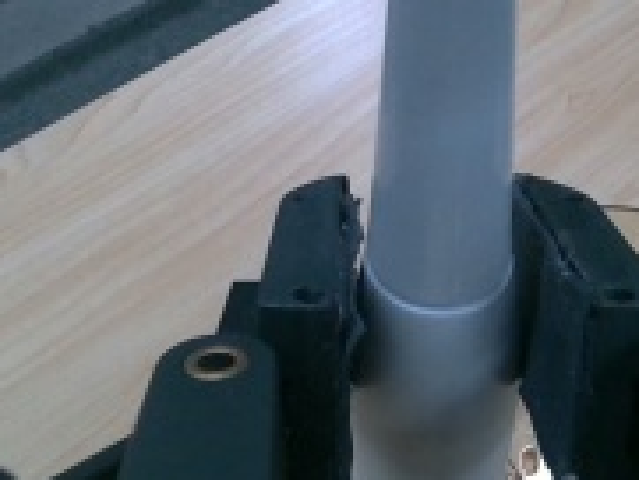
### If you measured from the camera, would point x=1, y=231 or point x=421, y=111 be closer?
Point x=421, y=111

### From the camera, how far is point x=626, y=312?
2.9 inches

### Report the depth value at point x=372, y=301.
3.7 inches

### So how far away from us is point x=368, y=33 in this picture?
17.8 inches

